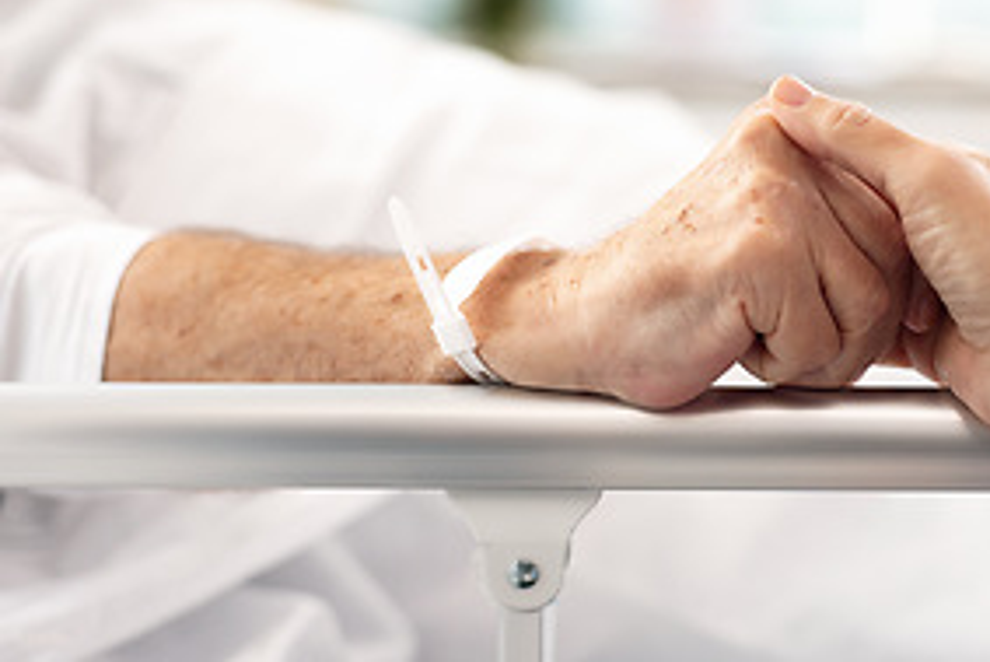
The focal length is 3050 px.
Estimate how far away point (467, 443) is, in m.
1.025
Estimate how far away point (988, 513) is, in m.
1.397
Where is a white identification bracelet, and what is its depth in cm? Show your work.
Location: (439, 295)
Endpoints: (393, 197), (488, 383)
Size in pixels = sqrt((488 - 393)**2 + (383 - 197)**2) = 209 px
Actual size ~ 7.5 cm
Distance from the camera = focal length * actual size / size in pixels = 3050 * 7.5 / 209 = 109.4 cm
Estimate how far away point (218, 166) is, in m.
1.569
